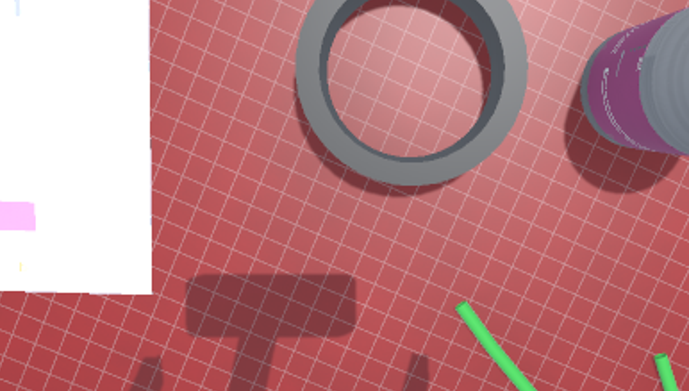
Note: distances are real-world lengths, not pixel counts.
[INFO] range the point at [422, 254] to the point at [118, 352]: 6.0in.
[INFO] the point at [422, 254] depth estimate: 16.3in.
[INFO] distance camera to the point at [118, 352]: 16.8in.
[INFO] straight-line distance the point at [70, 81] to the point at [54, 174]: 1.7in.
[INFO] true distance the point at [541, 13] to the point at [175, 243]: 7.9in.
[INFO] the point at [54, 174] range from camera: 16.5in.
